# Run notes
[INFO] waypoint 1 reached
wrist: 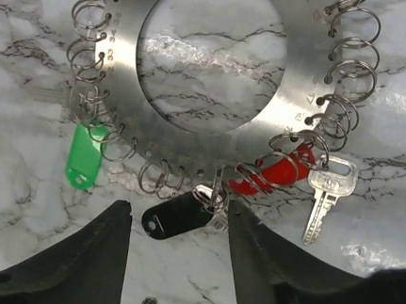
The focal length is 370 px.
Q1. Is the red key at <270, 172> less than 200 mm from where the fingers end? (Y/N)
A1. Y

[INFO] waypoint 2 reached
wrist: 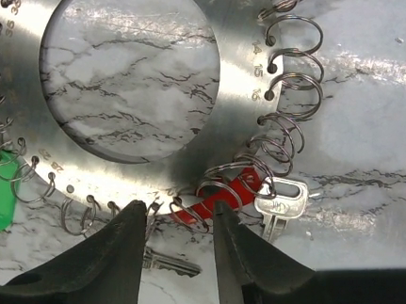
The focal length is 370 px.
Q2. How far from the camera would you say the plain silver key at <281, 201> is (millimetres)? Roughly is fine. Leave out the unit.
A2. 177

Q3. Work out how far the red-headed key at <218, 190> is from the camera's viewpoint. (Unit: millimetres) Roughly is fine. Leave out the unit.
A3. 174

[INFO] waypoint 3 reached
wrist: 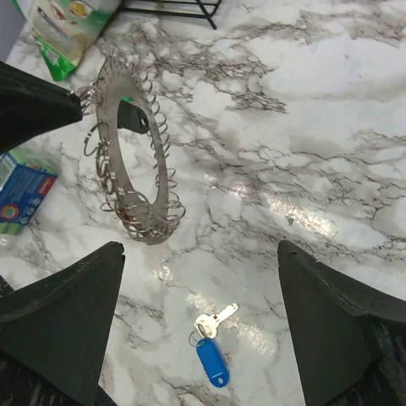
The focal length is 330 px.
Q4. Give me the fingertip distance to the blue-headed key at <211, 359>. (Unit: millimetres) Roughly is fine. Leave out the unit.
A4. 227

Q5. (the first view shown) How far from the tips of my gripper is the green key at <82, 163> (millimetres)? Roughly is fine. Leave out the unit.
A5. 114

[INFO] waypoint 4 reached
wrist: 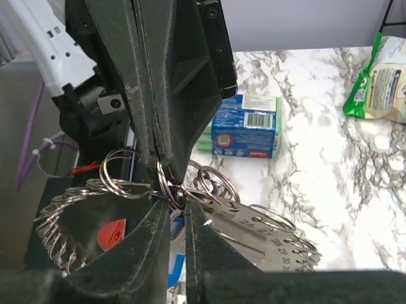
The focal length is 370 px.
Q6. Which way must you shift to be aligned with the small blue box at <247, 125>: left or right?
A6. right

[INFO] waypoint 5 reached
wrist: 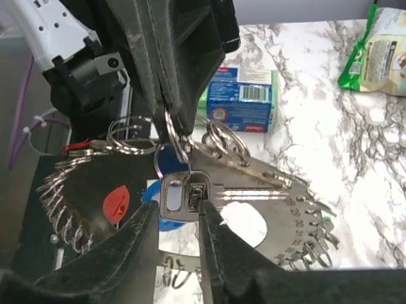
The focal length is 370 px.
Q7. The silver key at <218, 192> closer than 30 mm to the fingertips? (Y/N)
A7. Y

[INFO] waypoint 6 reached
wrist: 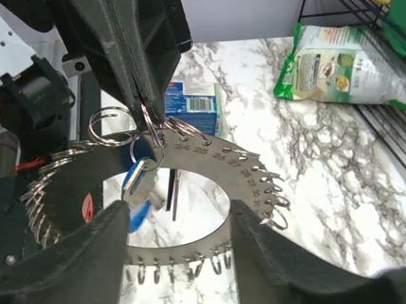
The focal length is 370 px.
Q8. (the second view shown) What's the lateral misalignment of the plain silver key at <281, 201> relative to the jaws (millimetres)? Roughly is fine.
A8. right: 49

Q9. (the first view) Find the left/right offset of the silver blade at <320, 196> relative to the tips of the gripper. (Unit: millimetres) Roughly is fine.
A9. right: 76

